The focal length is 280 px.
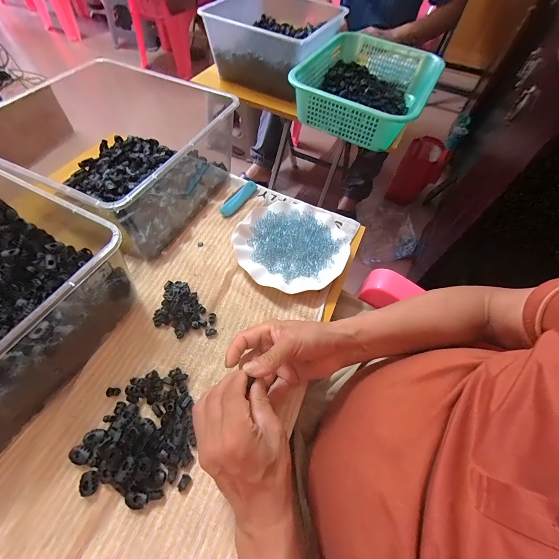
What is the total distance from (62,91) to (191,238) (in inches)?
60.32

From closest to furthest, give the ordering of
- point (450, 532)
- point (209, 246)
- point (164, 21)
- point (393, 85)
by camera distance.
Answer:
point (450, 532) → point (209, 246) → point (393, 85) → point (164, 21)

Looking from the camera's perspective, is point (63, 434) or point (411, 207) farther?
point (411, 207)

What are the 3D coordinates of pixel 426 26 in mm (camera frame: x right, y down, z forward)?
(558, -957, 1045)

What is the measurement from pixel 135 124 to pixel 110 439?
172.4 cm

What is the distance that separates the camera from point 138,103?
4.767 ft

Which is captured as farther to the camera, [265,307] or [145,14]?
[145,14]

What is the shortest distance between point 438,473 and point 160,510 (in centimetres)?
27.4

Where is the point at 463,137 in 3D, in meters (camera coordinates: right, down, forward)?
(0.914, -0.708, 1.370)

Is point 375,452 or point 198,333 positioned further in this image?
point 198,333

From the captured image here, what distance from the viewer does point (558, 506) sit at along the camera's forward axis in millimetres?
166

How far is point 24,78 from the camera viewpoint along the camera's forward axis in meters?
1.205

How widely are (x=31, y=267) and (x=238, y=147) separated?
1204 millimetres

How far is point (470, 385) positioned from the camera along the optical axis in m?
0.263

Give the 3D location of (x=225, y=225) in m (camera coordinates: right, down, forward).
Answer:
(-0.096, -0.096, 0.492)

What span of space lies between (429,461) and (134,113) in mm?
1881

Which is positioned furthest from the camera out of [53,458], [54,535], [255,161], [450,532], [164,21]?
[164,21]

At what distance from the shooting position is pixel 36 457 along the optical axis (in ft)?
1.001

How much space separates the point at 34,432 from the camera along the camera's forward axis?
0.321m

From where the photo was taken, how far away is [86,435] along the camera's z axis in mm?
309

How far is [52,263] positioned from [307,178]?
125.2 cm

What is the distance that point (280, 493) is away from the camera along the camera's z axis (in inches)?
9.45

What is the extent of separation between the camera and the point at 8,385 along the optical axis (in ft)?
0.886
